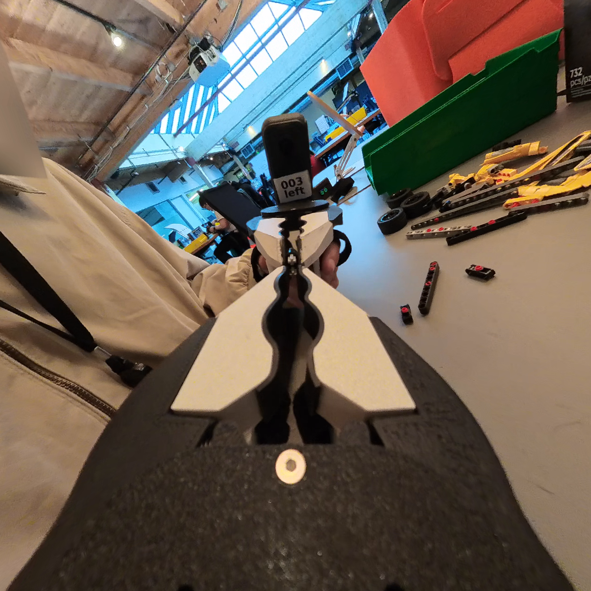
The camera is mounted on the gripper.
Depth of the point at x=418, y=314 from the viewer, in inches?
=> 9.3 in.
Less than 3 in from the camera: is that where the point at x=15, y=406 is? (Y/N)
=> N.
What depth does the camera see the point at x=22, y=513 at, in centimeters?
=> 15.5 cm.
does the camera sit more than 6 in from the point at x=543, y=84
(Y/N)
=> Y.
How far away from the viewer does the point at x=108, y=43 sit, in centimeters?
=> 336.2 cm.
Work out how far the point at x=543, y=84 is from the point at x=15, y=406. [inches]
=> 28.6 in.
